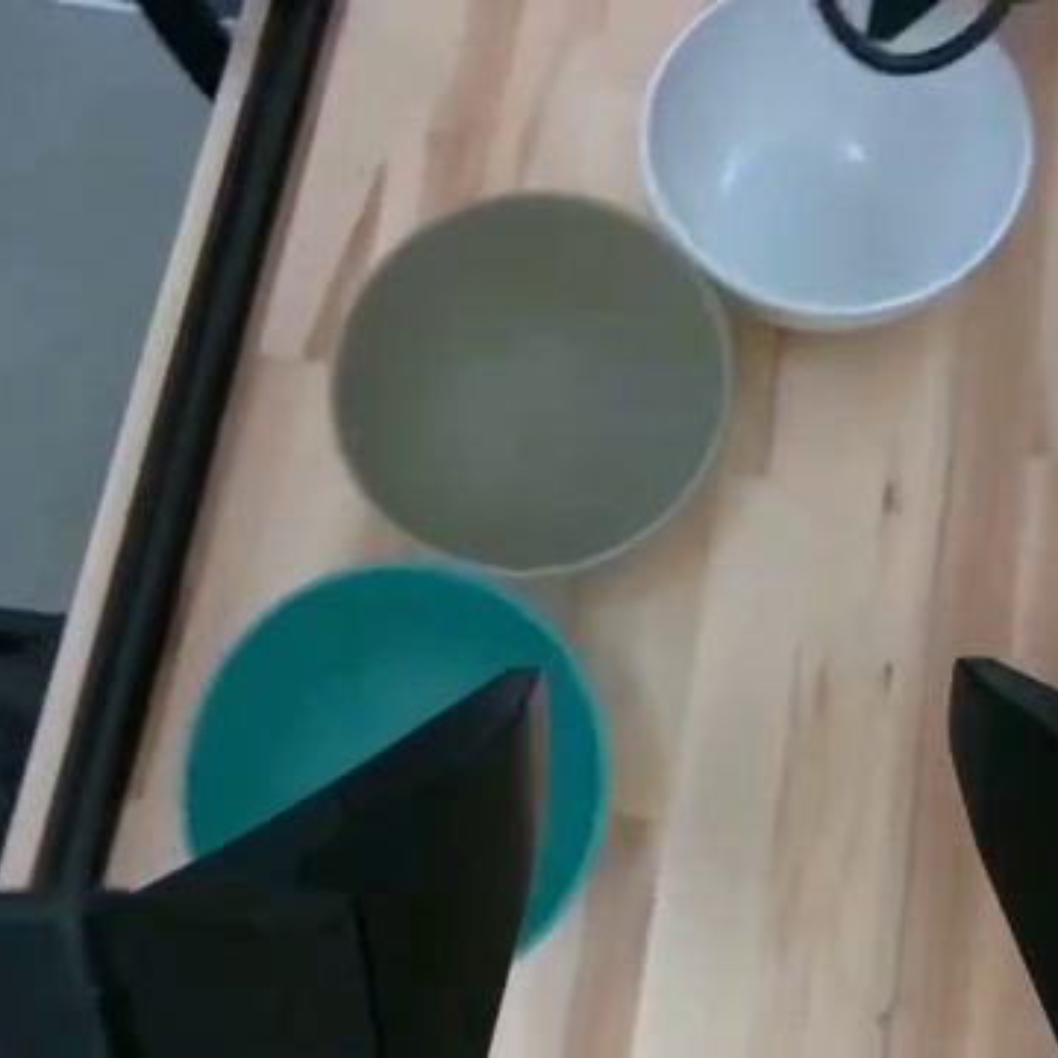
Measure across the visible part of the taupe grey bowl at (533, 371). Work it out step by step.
Actual size ≈ 14.7 cm
Edge pixels: (393, 522), (669, 245)
Size in pixels = √((669 − 393)² + (522 − 245)²) = 391 px
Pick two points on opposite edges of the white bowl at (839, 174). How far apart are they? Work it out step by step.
Actual size ≈ 14.7 cm
Edge pixels: (642, 128), (1014, 213)
Size in pixels = √((1014 − 642)² + (213 − 128)²) = 382 px
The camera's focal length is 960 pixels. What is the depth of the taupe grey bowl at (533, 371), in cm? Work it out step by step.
Depth = focal length × actual size ÷ size in pixels = 960 × 14.7 ÷ 391 = 36.1 cm
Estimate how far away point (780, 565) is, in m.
0.41
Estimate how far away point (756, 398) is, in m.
0.42
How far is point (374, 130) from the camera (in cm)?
45.8
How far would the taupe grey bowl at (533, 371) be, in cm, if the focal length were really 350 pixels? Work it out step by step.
Depth = focal length × actual size ÷ size in pixels = 350 × 14.7 ÷ 391 = 13.2 cm
